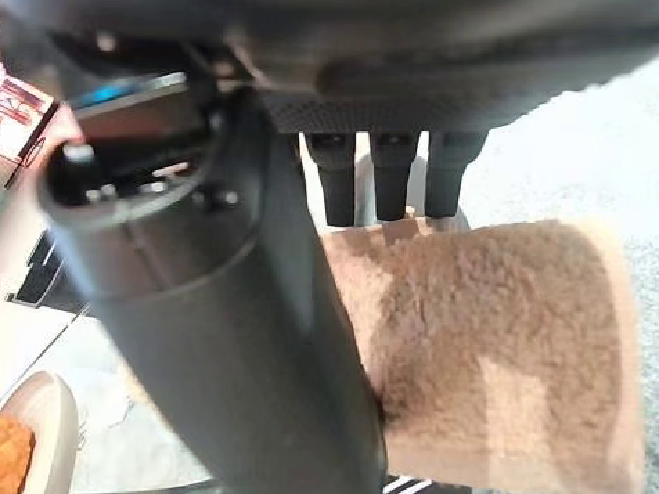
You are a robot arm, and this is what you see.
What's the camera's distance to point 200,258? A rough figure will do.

5cm.

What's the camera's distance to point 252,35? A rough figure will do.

5cm.

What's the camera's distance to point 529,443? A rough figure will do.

9cm.

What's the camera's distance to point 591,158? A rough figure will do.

50cm.

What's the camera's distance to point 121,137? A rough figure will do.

6cm.

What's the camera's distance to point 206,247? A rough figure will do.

5cm.

